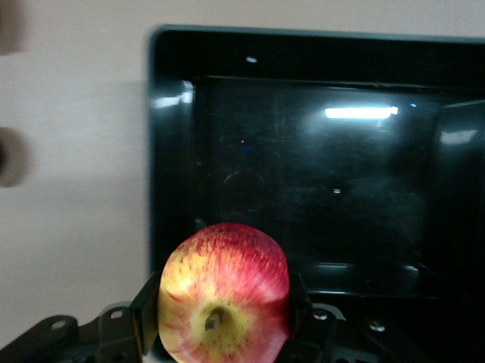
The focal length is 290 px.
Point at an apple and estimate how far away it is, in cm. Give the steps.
Position in the image: (225, 291)
Opposite edges: (158, 293), (289, 293)
Size in the image = 289 - 158 = 131 px
Real size ≈ 6.1 cm
Depth = focal length · real size / size in the image = 290 · 6.1 / 131 = 13.5 cm
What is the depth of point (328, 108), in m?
0.286
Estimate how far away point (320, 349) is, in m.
0.087
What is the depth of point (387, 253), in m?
0.307
